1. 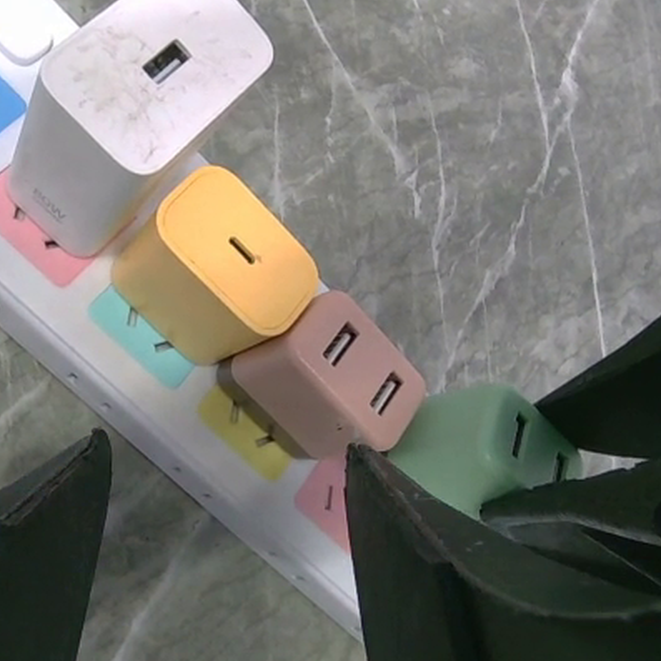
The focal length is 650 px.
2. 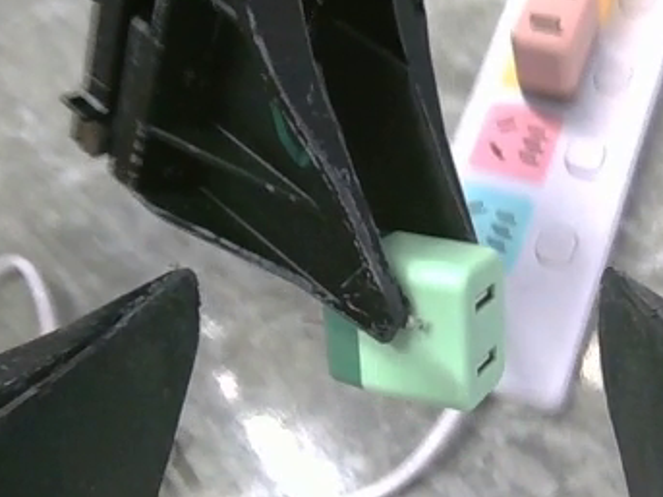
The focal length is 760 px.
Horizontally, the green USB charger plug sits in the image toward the right.
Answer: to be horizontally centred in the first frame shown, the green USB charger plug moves left.
